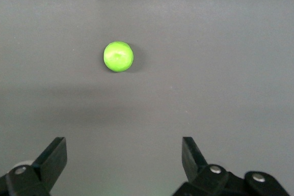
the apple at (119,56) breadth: 7.7 centimeters
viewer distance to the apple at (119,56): 47.8 centimeters
